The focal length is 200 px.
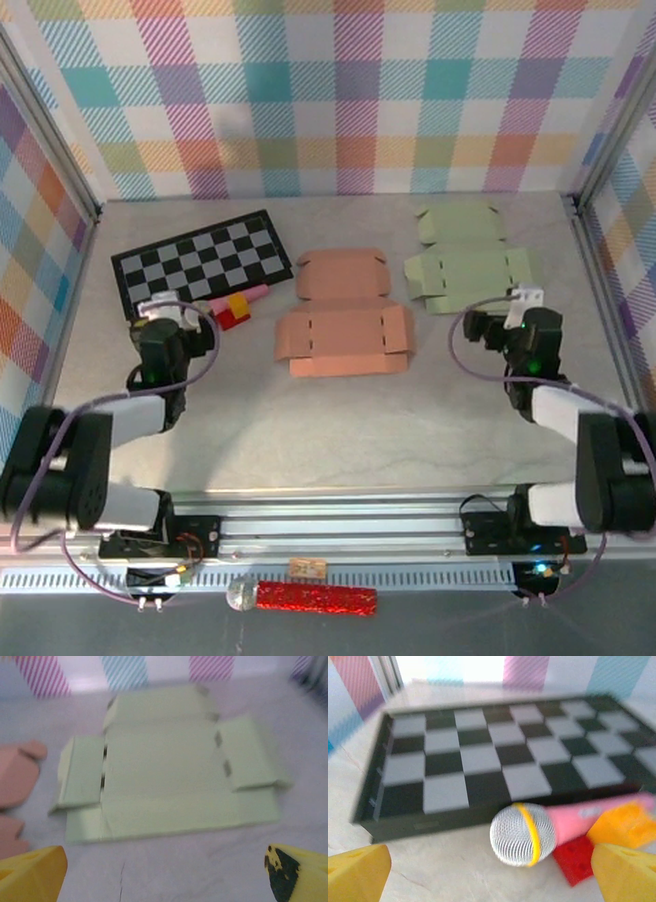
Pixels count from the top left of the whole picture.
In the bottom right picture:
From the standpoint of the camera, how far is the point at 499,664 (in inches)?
16.15

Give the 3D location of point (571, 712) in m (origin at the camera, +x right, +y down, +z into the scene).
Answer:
(0.119, -0.097, 0.290)

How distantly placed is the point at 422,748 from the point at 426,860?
0.398ft

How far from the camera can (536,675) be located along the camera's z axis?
16.21 inches

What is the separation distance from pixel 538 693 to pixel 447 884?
1.304ft

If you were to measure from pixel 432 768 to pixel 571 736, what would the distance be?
0.17m

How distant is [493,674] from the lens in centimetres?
42.5

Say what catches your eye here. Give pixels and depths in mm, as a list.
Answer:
- toy microphone [553,828]: 164 mm
- black-and-white checkerboard [482,758]: 221 mm

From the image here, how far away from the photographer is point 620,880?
0.07 m

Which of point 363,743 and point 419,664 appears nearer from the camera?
point 363,743

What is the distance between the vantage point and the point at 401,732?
252 mm

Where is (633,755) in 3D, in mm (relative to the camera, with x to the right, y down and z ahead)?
(166, -28, 228)

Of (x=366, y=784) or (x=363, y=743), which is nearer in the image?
(x=366, y=784)

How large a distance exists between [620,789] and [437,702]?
33.9cm

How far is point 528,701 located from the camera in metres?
0.31

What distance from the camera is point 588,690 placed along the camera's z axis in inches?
16.32

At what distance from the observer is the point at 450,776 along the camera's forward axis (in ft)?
0.67

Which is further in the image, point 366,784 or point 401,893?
point 366,784
